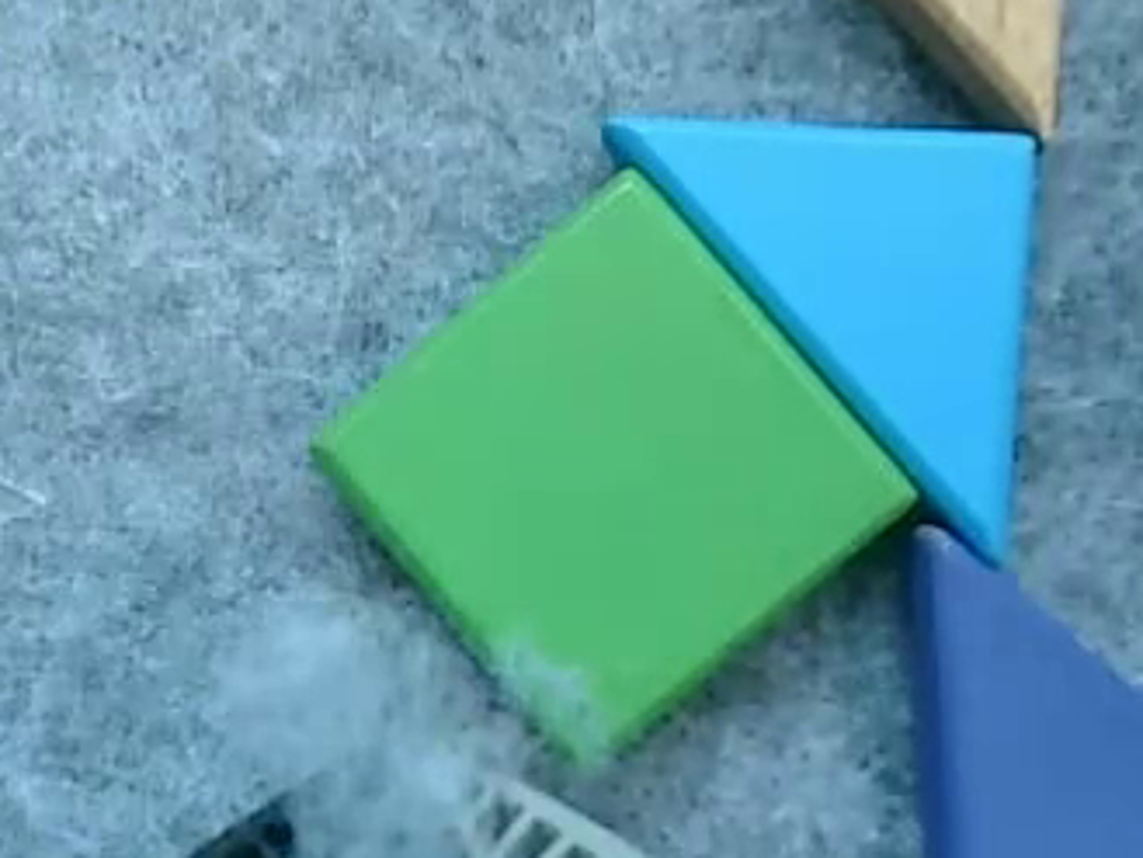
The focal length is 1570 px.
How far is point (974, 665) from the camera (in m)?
0.118
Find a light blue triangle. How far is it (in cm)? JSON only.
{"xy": [880, 241], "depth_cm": 12.1}
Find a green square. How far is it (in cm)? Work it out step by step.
Location: (609, 467)
Edge pixels: (447, 612), (777, 330)
Span in the image = √((777 − 447)² + (612 − 330)²) = 434 px
Actual span ≈ 3.4 cm
Depth = focal length × actual span / span in the image = 1570 × 3.4 / 434 = 12.3 cm
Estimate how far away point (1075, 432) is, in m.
0.127
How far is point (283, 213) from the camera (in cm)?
13.4
